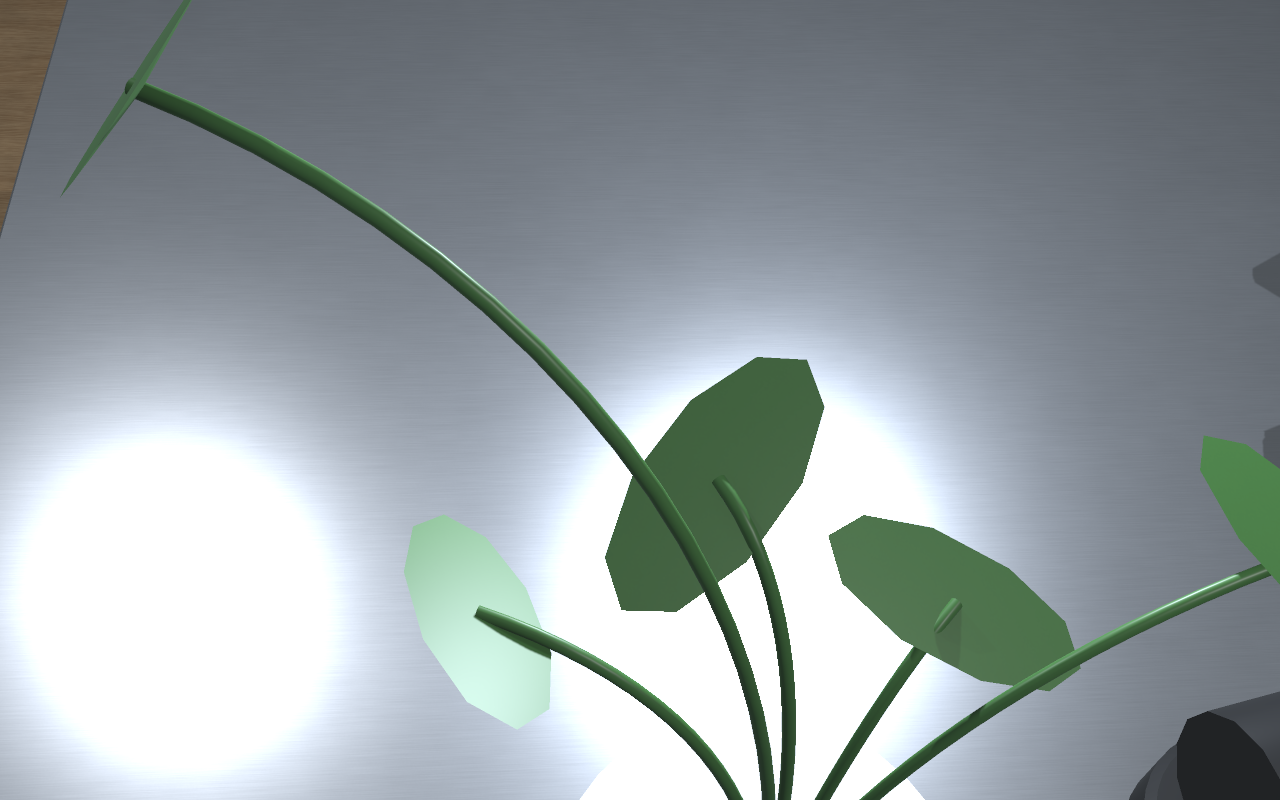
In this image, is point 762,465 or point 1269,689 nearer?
point 762,465

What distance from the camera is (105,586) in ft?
2.21

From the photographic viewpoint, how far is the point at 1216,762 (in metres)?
0.55

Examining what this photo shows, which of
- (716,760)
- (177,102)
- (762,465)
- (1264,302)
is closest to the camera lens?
(177,102)

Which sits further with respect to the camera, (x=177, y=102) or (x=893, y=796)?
(x=893, y=796)

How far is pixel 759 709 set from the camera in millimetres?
362

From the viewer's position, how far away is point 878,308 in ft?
2.68

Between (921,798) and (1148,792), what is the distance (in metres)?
0.17

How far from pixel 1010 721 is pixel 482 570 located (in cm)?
37.0

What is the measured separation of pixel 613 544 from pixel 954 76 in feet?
2.27

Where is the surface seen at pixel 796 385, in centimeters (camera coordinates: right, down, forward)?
(4.2, -0.4, 37.0)

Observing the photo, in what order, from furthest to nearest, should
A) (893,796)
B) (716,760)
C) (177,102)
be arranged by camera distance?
(893,796) → (716,760) → (177,102)

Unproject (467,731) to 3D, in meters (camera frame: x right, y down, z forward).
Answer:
(-0.080, 0.154, 0.642)

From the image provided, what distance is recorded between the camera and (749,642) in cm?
67.9

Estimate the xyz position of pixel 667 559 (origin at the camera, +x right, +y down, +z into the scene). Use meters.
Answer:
(0.007, 0.040, 0.348)

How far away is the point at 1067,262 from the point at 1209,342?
0.10 metres

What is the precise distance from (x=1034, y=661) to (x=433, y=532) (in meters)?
0.18

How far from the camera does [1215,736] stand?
549 mm

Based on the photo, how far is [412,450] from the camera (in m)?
0.73

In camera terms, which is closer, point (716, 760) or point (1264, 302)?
point (716, 760)

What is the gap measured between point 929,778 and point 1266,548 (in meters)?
0.30

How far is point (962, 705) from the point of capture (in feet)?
2.19

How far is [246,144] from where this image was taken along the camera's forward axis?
27.7 centimetres
